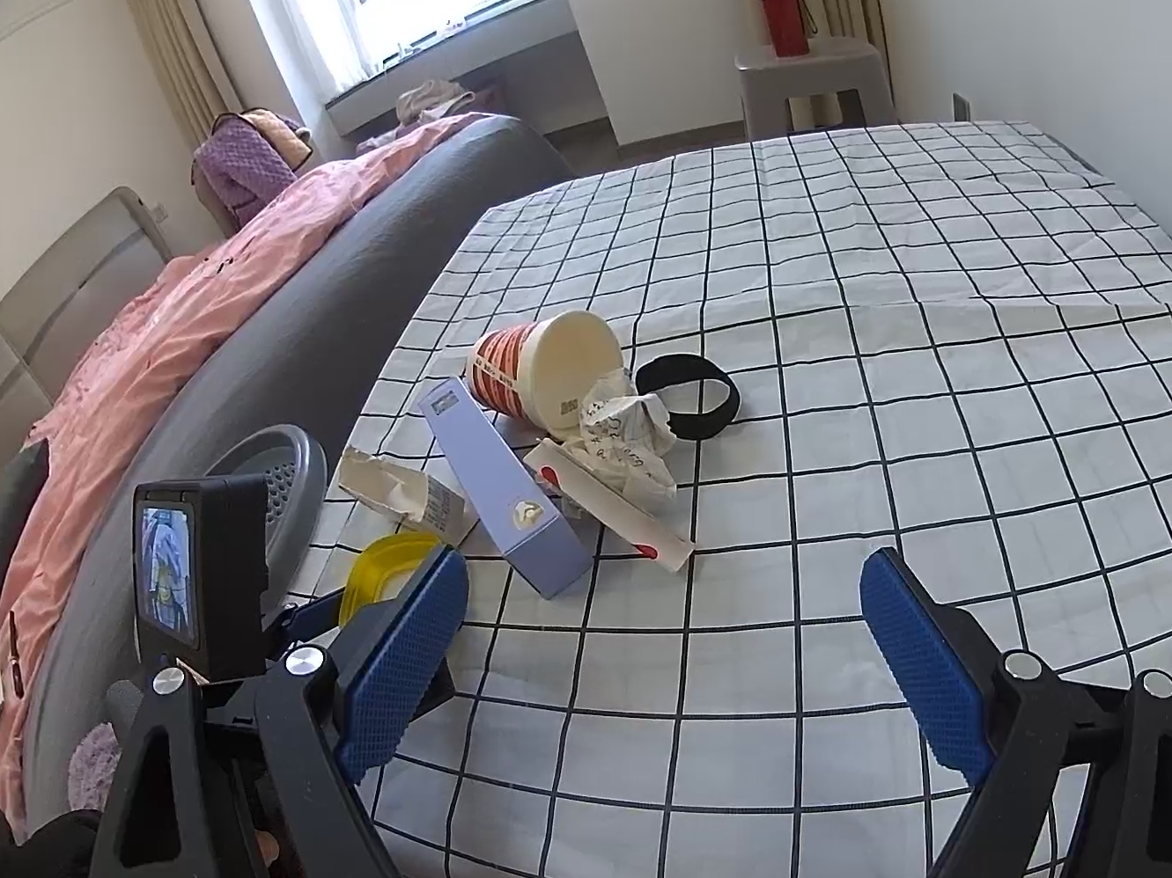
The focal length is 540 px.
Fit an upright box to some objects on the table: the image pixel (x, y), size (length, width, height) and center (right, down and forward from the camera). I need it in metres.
- purple cardboard box: [525, 526], [0.144, 0.032, 0.041], [-0.048, 0.022, 0.286] m
- white red small box: [651, 538], [0.072, 0.015, 0.046], [0.011, 0.033, 0.240] m
- crumpled white plastic wrapper: [623, 439], [0.075, 0.047, 0.052], [0.017, 0.002, 0.262] m

